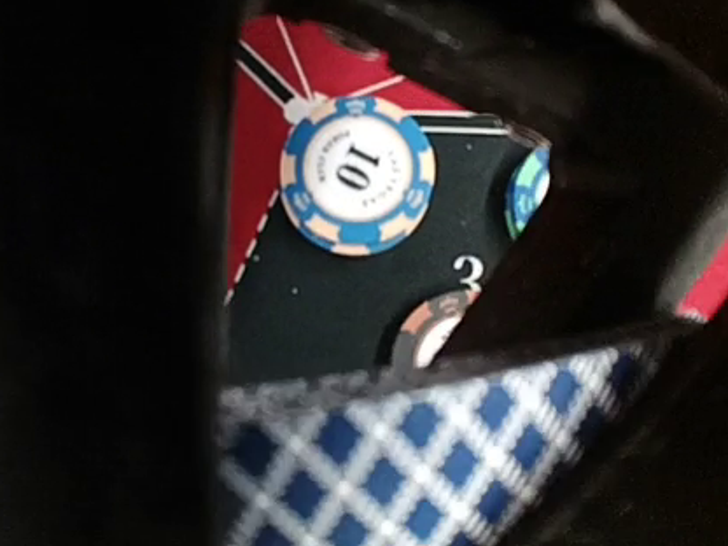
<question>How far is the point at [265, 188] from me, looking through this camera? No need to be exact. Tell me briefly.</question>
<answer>From the lens, the point at [265, 188] is about 16 centimeters away.</answer>
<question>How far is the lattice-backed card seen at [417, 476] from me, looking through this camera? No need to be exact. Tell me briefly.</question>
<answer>From the lens, the lattice-backed card seen at [417, 476] is about 3 centimeters away.</answer>
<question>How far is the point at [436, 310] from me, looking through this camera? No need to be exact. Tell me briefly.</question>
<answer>From the lens, the point at [436, 310] is about 15 centimeters away.</answer>
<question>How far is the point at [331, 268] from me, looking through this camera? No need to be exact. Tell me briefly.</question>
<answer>From the lens, the point at [331, 268] is about 16 centimeters away.</answer>
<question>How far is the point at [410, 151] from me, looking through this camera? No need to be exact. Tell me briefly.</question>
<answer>From the lens, the point at [410, 151] is about 15 centimeters away.</answer>
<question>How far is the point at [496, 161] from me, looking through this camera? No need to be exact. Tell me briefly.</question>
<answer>From the lens, the point at [496, 161] is about 16 centimeters away.</answer>
